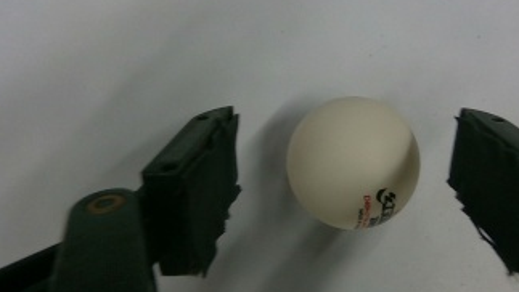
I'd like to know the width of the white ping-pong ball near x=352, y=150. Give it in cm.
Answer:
3.7
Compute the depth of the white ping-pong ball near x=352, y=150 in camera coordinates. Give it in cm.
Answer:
9.0
